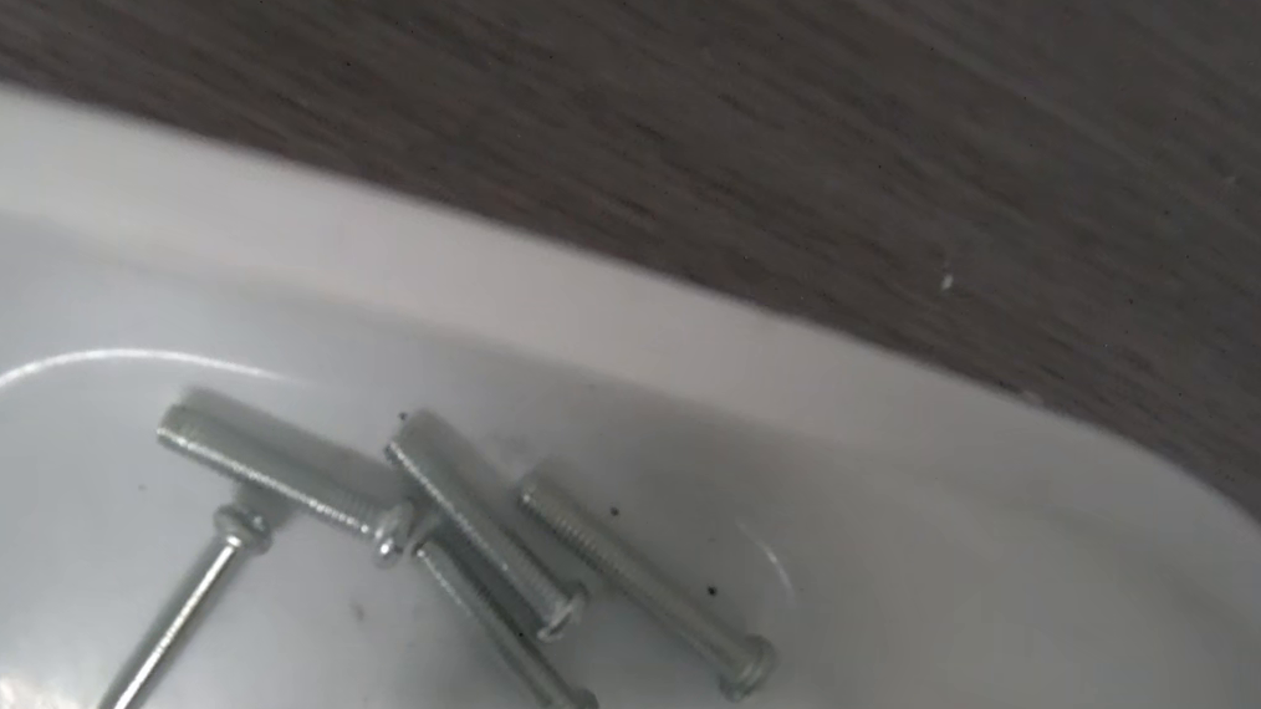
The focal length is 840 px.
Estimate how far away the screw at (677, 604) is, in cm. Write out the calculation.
Physical size ~ 4.5 cm
Edge pixels: (535, 472), (761, 682)
Size in pixels = sqrt((761 - 535)**2 + (682 - 472)**2) = 309 px
Depth = focal length * physical size / size in pixels = 840 * 4.5 / 309 = 12.2 cm
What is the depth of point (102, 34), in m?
0.099
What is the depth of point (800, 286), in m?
0.116
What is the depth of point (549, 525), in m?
0.117
